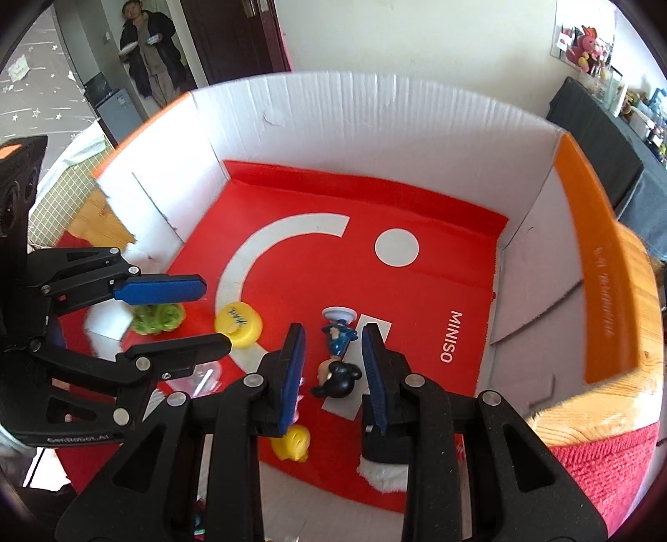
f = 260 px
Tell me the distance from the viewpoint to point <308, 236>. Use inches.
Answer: 8 inches or so.
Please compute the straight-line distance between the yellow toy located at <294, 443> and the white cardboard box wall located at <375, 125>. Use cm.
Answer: About 19 centimeters, straight-line.
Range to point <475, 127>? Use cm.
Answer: Its depth is about 12 centimeters.
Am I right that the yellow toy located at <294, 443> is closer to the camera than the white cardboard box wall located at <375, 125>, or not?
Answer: yep
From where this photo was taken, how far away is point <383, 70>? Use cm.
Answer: It's about 92 centimeters away.
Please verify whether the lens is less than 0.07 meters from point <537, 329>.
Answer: nope
